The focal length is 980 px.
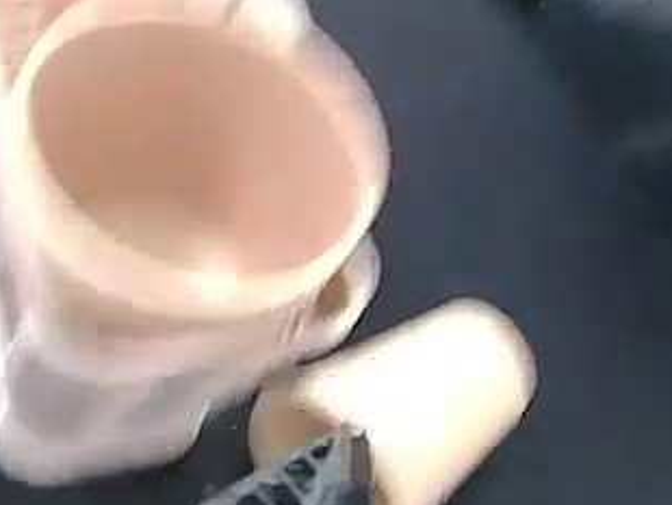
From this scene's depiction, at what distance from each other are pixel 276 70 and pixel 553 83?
0.270 metres

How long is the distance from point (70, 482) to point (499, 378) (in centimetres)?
15.8

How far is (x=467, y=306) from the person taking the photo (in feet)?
1.393

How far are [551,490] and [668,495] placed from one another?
2.46 inches

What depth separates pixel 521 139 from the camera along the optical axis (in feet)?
1.524

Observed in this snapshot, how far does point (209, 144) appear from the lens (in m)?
0.275

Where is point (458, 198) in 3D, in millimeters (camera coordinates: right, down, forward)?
(55, -25, 441)

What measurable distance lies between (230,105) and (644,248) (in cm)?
27.7

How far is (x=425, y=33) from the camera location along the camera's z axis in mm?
464

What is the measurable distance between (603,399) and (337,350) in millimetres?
130

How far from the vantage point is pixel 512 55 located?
1.570 ft

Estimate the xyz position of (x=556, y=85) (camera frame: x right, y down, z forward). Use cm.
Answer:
(10.9, -8.3, 48.3)

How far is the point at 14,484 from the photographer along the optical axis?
0.340 m

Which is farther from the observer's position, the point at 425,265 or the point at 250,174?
the point at 425,265

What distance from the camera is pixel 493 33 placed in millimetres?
478

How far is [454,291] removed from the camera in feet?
1.393

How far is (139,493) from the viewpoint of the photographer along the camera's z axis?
0.352m

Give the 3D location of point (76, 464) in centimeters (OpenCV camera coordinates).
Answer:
(-8.5, 7.1, 33.5)
